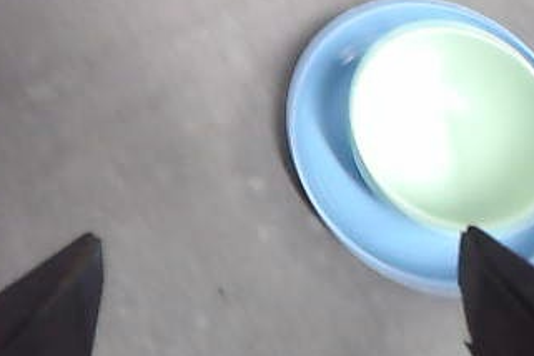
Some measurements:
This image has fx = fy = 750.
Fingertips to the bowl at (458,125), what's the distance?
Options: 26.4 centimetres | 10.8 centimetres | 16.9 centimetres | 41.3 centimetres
41.3 centimetres
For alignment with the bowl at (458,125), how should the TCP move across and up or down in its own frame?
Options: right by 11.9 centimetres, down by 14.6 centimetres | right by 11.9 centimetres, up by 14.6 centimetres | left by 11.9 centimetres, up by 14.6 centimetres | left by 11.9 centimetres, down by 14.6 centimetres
right by 11.9 centimetres, down by 14.6 centimetres
